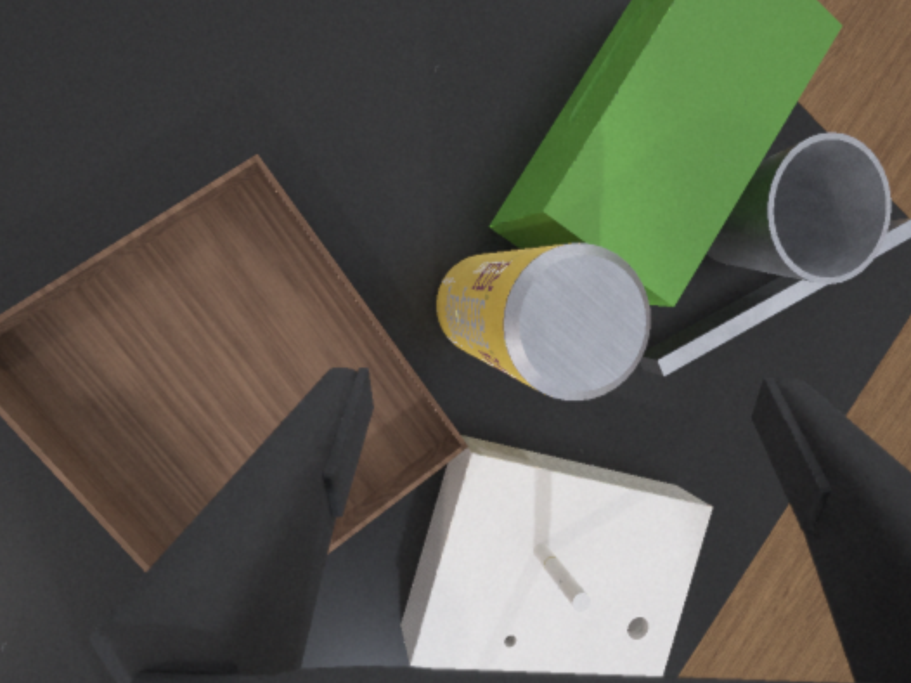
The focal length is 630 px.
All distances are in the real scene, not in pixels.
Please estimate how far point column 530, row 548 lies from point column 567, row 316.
Around 6.2 inches
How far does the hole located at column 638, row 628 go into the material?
Around 0.3 inches
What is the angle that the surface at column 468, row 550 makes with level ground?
Around 0°
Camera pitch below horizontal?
Around 77°
